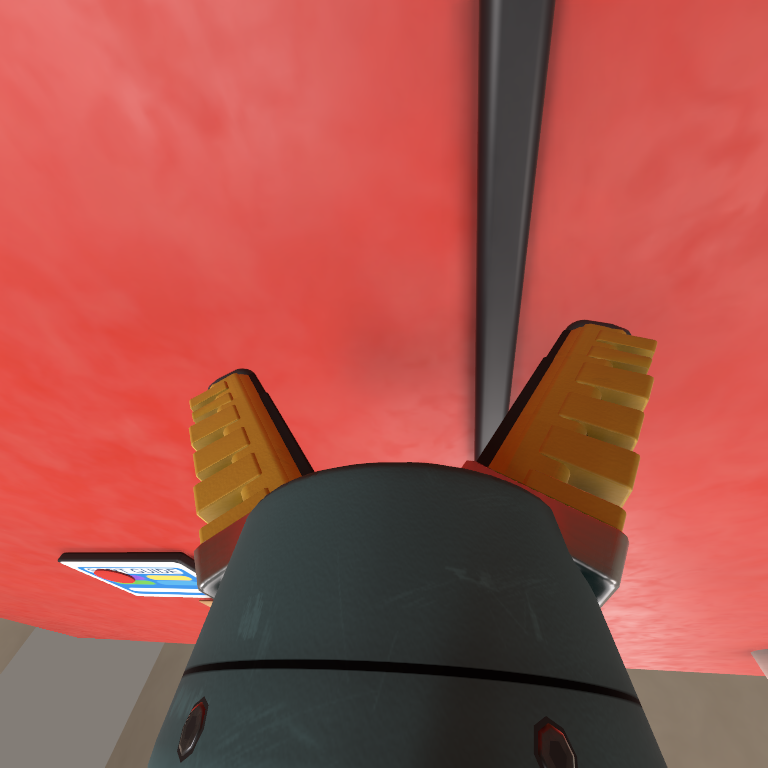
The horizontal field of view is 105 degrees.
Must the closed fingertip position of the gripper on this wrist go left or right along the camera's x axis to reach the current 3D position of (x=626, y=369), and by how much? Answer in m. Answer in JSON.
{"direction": "right", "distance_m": 0.057}

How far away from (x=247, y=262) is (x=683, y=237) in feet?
0.67

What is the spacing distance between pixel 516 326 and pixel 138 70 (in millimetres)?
185

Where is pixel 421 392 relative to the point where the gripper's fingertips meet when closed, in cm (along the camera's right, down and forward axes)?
(1.8, 0.8, 8.3)

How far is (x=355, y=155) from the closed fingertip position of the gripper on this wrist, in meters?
0.09

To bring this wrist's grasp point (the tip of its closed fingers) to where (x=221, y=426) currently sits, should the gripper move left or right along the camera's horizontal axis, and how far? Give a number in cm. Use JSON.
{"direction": "left", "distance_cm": 5.6}

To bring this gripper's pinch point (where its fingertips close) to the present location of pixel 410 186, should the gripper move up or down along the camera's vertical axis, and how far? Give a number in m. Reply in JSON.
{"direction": "up", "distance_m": 0.082}

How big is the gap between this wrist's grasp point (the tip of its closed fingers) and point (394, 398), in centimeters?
8.9

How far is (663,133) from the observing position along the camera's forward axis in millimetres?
110

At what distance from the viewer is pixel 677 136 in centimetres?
11.0

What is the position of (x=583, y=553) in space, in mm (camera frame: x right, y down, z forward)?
(31, 26, 45)

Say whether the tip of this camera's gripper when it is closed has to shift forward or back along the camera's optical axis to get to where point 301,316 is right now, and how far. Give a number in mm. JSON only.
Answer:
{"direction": "forward", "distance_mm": 51}

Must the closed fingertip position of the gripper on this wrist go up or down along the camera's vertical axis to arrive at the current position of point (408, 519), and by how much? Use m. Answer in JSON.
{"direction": "down", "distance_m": 0.020}

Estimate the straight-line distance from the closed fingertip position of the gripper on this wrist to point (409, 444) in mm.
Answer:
131

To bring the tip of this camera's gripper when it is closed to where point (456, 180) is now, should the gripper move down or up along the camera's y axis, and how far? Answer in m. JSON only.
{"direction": "up", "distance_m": 0.083}

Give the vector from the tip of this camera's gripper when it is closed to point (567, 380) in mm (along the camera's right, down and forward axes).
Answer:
(40, 1, -42)

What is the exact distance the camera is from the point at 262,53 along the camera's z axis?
103 mm

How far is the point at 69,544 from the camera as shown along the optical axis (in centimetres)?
44.5

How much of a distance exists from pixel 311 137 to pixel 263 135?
0.02m

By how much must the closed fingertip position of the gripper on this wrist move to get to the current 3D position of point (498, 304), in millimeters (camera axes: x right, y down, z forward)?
(49, -37, 27)
